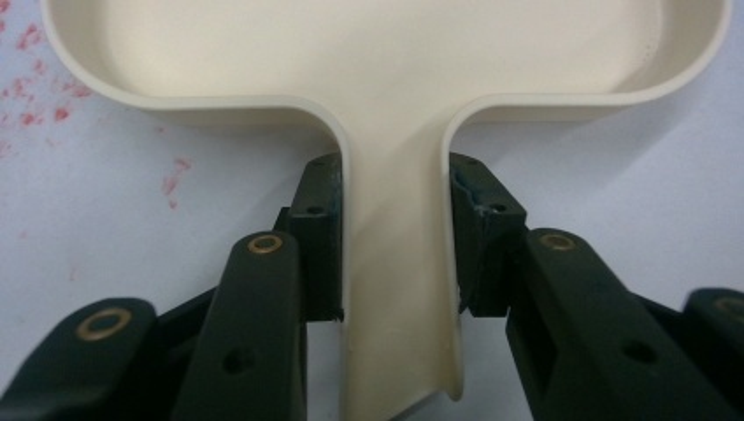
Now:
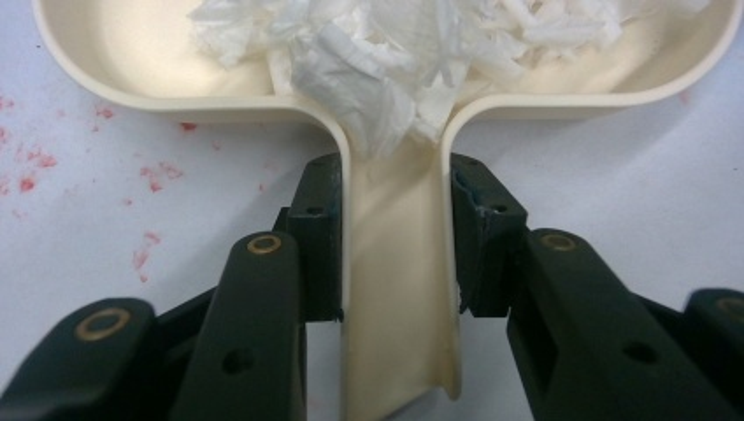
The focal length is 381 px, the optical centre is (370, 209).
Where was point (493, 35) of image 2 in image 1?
out of view
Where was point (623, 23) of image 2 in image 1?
out of view
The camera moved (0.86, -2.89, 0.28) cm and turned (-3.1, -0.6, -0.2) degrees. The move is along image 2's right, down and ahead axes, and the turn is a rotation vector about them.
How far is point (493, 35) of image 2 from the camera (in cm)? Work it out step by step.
In image 1: out of view, so can't triangulate
Depth by eye: about 9.5 cm
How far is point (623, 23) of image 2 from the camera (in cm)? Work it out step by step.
In image 1: out of view, so can't triangulate
Depth by eye: about 10.0 cm
